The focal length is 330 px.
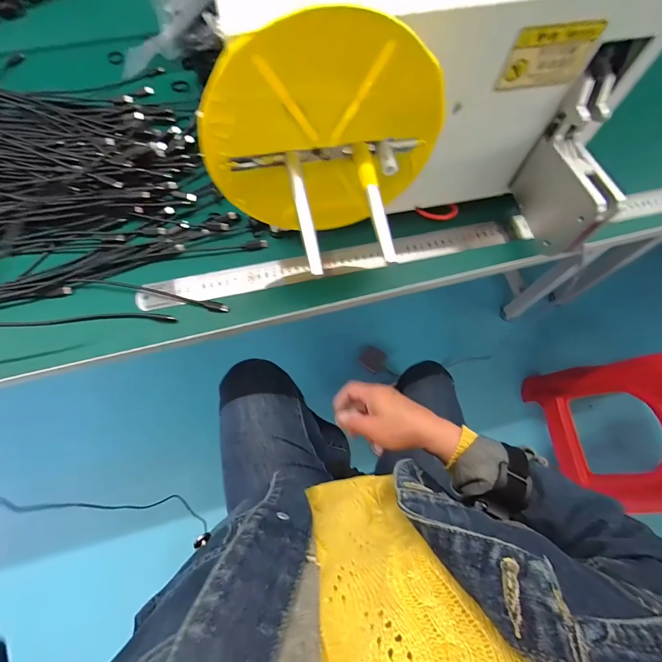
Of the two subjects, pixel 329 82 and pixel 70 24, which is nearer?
pixel 329 82

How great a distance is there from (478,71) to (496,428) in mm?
1239

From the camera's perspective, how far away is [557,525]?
0.960ft

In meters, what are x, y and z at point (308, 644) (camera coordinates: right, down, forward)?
(-0.009, 0.133, 0.142)

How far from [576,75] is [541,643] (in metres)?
0.439

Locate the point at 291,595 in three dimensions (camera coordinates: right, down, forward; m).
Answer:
(-0.019, 0.125, 0.158)

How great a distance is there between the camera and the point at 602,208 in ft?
1.083

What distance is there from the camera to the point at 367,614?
169 millimetres

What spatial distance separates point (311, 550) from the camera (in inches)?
7.52

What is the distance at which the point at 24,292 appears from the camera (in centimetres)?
40.6

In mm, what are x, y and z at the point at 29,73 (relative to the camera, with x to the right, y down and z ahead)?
(-530, -453, 588)

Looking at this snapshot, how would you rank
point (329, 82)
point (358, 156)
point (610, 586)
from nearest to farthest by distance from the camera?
point (610, 586) → point (329, 82) → point (358, 156)

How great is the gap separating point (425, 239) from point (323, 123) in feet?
0.792

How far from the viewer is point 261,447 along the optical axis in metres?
0.499

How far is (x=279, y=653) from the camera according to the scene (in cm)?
13.4

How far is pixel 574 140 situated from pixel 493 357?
1.044m

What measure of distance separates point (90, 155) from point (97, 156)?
0.010 m

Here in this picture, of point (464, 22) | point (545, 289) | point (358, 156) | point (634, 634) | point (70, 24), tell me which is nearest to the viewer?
point (634, 634)

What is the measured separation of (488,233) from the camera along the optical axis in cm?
45.7

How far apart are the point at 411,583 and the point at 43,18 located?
108.5 cm

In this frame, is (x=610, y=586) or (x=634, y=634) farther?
(x=610, y=586)

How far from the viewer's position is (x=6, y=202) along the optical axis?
0.432m

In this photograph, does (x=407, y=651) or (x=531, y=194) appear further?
(x=531, y=194)
